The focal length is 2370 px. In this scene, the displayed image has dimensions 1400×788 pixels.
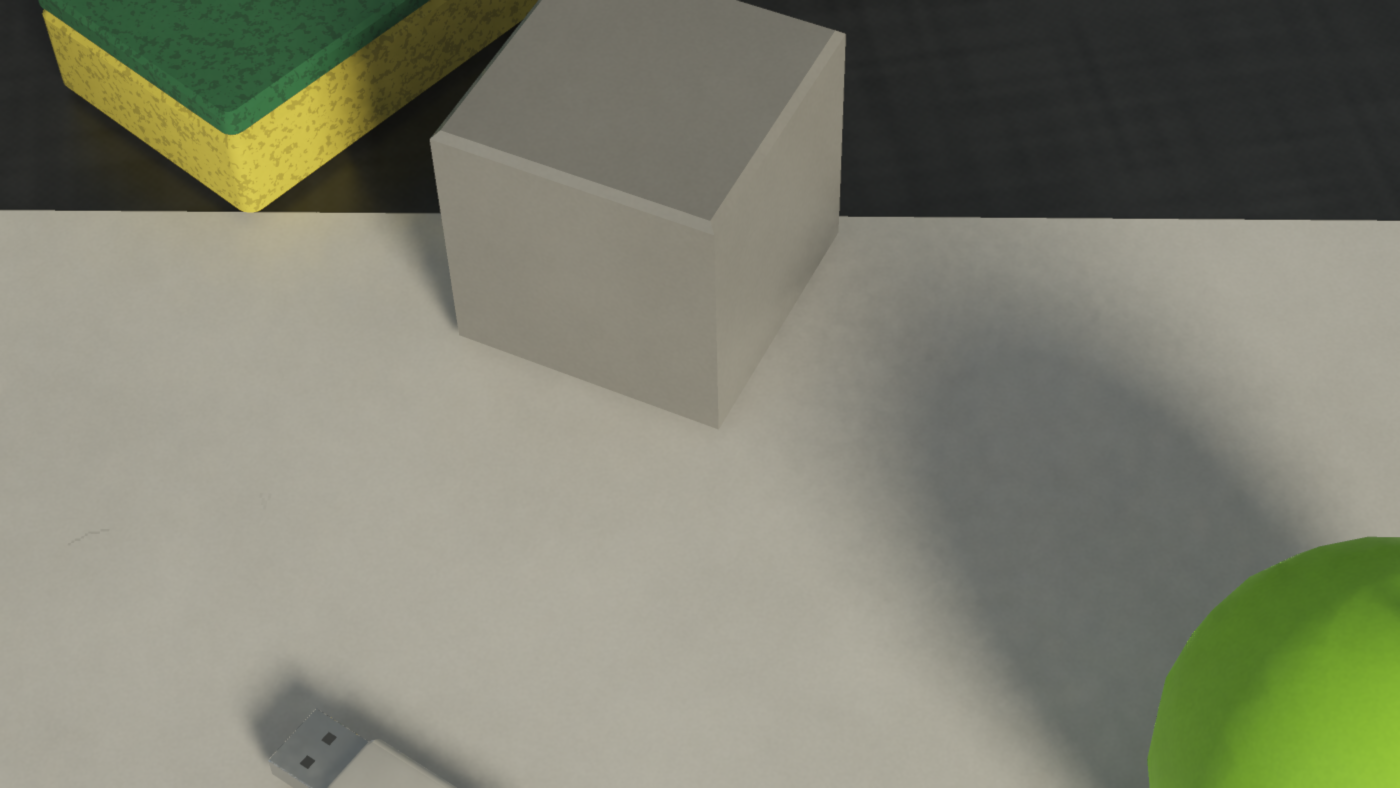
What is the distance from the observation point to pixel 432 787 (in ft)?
1.229

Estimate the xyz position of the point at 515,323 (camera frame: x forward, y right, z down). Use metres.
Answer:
(0.432, -0.034, -0.013)

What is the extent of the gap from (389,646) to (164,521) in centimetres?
5.0

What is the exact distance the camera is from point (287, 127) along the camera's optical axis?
18.02 inches

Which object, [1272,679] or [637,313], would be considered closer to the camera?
[1272,679]

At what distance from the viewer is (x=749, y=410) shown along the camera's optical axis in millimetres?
432

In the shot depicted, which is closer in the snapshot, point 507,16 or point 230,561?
point 230,561

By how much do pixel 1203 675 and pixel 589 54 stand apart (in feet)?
0.512

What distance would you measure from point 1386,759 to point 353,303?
0.717ft

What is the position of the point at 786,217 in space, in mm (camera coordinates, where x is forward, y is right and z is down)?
(423, 15, -31)

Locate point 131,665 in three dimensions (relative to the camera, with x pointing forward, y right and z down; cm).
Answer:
(40.0, -9.6, 4.6)

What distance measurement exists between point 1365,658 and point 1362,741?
1.2 centimetres

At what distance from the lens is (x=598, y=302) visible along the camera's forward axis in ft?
1.366

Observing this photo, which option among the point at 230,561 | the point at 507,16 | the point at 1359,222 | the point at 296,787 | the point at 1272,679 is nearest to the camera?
the point at 1272,679

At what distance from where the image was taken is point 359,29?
460 mm

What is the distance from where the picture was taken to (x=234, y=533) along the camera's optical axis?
0.417 m

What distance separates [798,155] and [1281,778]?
149 mm

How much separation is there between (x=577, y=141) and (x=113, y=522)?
0.107 m

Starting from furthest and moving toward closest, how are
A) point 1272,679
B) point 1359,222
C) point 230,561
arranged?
point 1359,222 > point 230,561 > point 1272,679

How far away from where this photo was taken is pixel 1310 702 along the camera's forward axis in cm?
32.0

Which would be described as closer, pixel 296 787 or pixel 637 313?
pixel 296 787

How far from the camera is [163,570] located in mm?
412

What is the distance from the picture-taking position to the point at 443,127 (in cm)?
40.4
